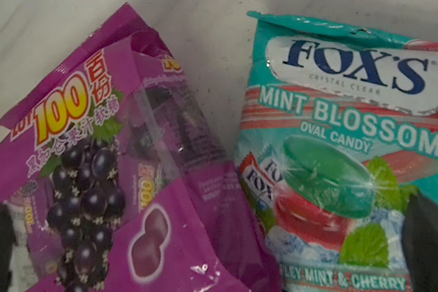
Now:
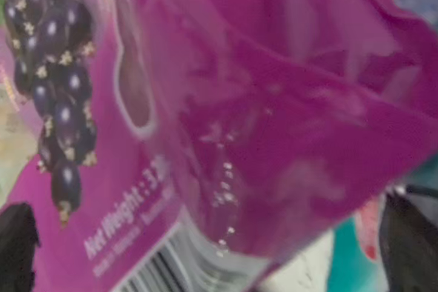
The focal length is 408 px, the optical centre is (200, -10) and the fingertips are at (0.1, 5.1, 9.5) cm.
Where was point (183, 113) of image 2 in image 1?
[180, 281]
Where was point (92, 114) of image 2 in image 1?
[108, 259]
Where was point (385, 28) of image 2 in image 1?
[260, 257]
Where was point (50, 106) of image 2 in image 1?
[74, 244]
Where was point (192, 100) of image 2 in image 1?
[186, 277]
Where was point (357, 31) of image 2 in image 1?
[248, 254]
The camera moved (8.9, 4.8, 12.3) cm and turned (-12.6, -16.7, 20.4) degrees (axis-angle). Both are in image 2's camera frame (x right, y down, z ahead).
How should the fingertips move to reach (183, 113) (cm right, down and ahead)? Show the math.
Match in image 1: (180, 281)
Lens distortion: small, but non-square pixels can throw off triangulation
Estimated depth: about 8.0 cm
Right of the camera = (x - centre x) * depth / focal length = (183 - 200) * 8.0 / 408 = -0.3 cm
Down from the camera = (y - centre y) * depth / focal length = (113 - (-10)) * 8.0 / 408 = 2.4 cm
Offset = (right, down, depth) - fingertips = (-0.3, 2.4, 8.0) - (0.1, 5.1, 9.5) = (-0.4, -2.7, -1.5) cm
Is that point where the fingertips would close? no
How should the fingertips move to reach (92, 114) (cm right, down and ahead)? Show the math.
Match in image 1: (108, 259)
Lens distortion: small
With the camera's turn undone = (108, 259) rotated by (12.6, 16.7, -20.4) degrees = (304, 141)
Parallax in x = 304 - 92 = 212 px
Pixels from centre = 304 - 200 = 104 px
Depth = (focal length * move right - pixels from centre * move ahead) / parallax = (408 * 8.9 - 104 * 12.3) / 212 = (3631.2 - 1279.2) / 212 = 2352 / 212 = 11.1 cm
Right of the camera: about -2.9 cm
Down from the camera: about 3.2 cm
Offset = (right, down, depth) - fingertips = (-2.9, 3.2, 11.1) - (0.1, 5.1, 9.5) = (-3.0, -1.9, 1.6) cm
Is that point where the fingertips would close? no
